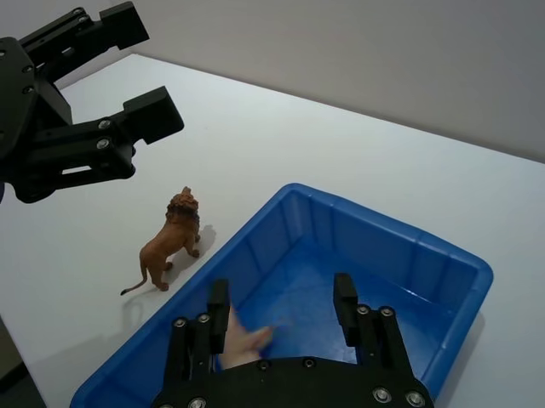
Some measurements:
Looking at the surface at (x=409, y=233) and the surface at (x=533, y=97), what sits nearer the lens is the surface at (x=409, y=233).
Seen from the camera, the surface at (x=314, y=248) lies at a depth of 34.3 centimetres.
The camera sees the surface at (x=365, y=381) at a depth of 11.3 centimetres.
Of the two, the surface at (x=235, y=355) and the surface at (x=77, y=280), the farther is the surface at (x=77, y=280).
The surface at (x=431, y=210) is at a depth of 35.7 centimetres.
